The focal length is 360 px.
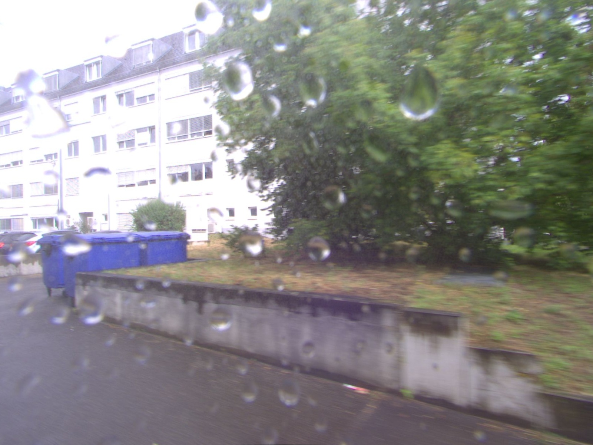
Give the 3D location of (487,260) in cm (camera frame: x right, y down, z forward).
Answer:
(339, 65, 665)

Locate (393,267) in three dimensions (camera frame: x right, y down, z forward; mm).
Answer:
(1669, 756, 6377)

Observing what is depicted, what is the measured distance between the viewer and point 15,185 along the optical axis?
3386 cm

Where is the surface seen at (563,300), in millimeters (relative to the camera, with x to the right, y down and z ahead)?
(2941, 827, 4143)

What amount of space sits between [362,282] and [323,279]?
538mm

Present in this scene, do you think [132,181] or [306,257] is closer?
[306,257]

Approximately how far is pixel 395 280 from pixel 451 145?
5.99 ft

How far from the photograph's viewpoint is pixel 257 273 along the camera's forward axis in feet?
18.8

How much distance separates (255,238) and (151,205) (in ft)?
46.0

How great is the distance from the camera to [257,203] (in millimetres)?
22815

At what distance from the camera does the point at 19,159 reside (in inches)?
1328

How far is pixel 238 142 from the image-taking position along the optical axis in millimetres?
6441

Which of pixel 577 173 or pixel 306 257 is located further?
pixel 306 257

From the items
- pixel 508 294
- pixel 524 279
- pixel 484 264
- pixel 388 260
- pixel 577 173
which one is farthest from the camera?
pixel 388 260

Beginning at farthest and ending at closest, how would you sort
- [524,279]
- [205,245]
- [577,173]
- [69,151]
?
[69,151] > [205,245] > [524,279] > [577,173]

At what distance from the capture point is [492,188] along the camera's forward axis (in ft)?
16.6

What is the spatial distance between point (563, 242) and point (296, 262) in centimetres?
447

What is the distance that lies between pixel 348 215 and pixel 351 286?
2.83 meters

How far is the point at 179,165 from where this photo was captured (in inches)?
1004

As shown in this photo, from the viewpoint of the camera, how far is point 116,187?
2809 cm

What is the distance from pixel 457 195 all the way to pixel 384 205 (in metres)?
1.09

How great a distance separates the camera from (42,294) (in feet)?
26.0
